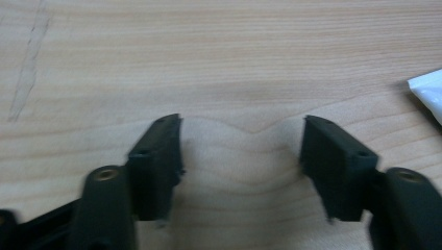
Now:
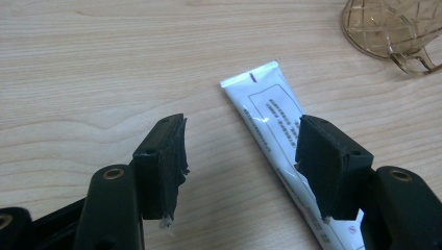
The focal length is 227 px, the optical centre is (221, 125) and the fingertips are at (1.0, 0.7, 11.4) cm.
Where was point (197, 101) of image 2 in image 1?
[369, 104]
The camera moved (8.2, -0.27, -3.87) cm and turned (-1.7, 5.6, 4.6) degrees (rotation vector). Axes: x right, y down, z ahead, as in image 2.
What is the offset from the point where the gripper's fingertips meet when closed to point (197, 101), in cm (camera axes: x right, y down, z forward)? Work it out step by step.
In image 1: (369, 104)
Lens distortion: small
Without the rotation = (369, 104) rotated by (1.7, -5.6, -4.6) degrees = (337, 88)
Disparity in x = 337 − 197 = 140 px
Pixels from centre = 337 − 221 = 116 px
Depth = (focal length × move right − pixels from centre × move ahead) ÷ disparity = (227 × 8.2 − 116 × (-3.87)) ÷ 140 = (1861.4 − (-448.92)) ÷ 140 = 2310.32 ÷ 140 = 16.5 cm
Right of the camera = (x − centre x) × depth ÷ focal length = (197 − 221) × 16.5 ÷ 227 = -1.7 cm
Down from the camera = (y − centre y) × depth ÷ focal length = (101 − 125) × 16.5 ÷ 227 = -1.7 cm
From the fingertips = (right, down, depth) − fingertips = (-1.7, -1.7, 16.5) − (1.0, 0.7, 11.4) = (-2.7, -2.4, 5.1) cm
Would the fingertips close on that exact spot? no
